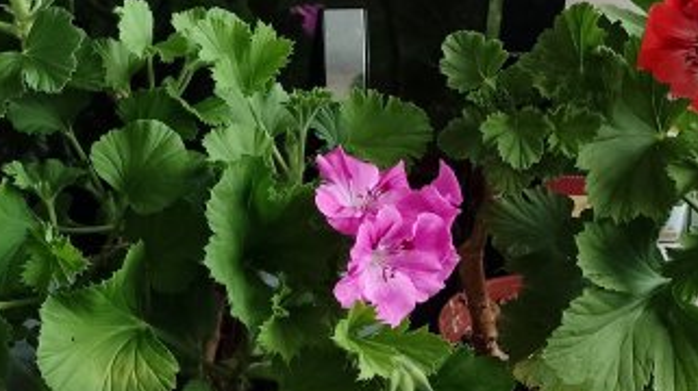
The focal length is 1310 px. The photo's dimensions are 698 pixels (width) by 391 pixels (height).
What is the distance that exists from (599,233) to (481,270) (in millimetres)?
171

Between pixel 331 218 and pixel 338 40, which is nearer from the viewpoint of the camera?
pixel 331 218

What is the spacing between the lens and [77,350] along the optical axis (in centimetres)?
64

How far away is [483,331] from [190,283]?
0.85 ft

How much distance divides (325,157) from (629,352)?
196 millimetres

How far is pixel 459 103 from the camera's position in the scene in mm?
961

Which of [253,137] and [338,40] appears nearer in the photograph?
[253,137]

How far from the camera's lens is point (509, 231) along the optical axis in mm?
778

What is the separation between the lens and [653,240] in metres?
0.75

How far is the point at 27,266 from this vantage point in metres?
0.65

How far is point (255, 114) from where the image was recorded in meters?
0.74

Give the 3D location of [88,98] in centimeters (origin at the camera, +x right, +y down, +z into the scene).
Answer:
(-15, -6, 76)

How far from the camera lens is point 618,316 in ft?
2.38

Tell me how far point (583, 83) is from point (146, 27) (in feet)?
0.80

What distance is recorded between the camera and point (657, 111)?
725mm

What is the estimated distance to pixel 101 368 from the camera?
645 mm

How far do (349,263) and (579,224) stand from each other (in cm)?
19

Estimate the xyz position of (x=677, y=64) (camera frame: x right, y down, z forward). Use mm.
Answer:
(152, -62, 645)

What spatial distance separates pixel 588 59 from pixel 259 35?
0.18 m

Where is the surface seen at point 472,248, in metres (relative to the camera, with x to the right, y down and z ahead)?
(0.08, 0.03, 0.88)
